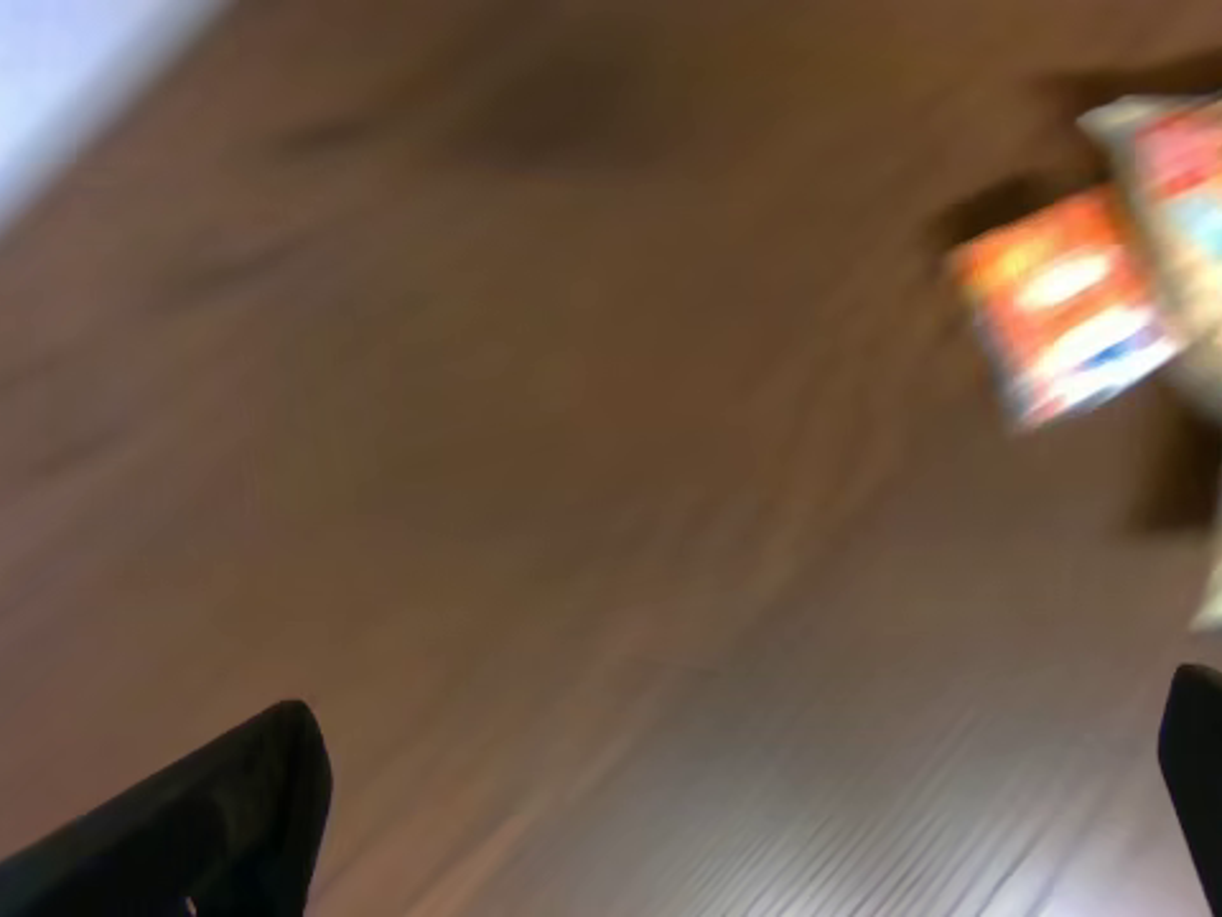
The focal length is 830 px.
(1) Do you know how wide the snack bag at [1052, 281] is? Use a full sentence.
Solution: The span of the snack bag at [1052, 281] from edge to edge is 64 millimetres.
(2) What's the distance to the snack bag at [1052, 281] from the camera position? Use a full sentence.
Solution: The snack bag at [1052, 281] appears at a camera distance of 332 millimetres.
